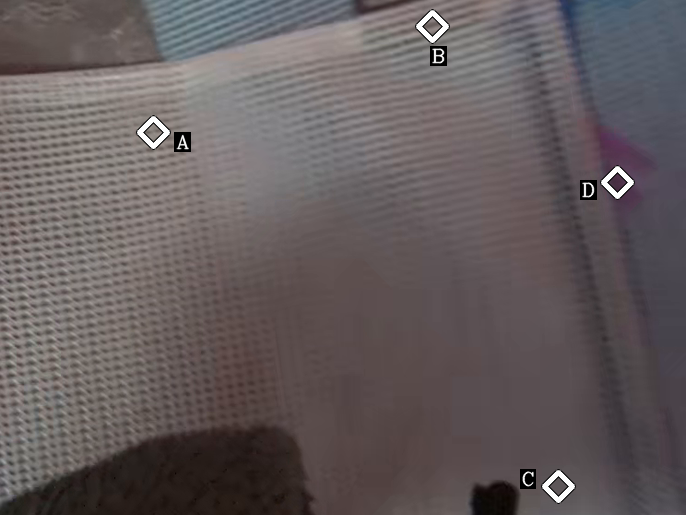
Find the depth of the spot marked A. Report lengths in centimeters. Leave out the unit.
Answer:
20.4
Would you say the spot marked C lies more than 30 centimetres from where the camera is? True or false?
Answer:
False.
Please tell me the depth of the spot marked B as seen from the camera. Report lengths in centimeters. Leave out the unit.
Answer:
22.5
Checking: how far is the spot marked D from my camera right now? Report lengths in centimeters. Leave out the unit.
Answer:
22.1
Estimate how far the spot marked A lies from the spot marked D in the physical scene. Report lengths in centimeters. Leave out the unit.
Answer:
13.9
